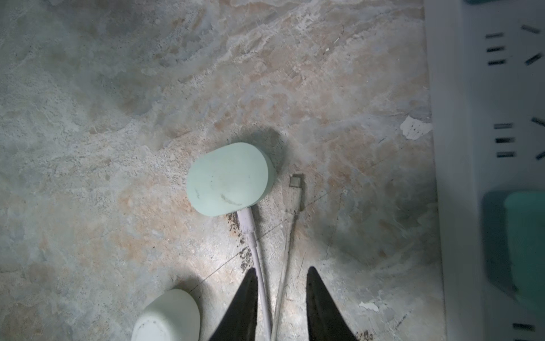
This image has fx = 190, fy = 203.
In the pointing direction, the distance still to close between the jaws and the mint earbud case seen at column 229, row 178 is 43 mm.
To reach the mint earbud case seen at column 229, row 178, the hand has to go left.
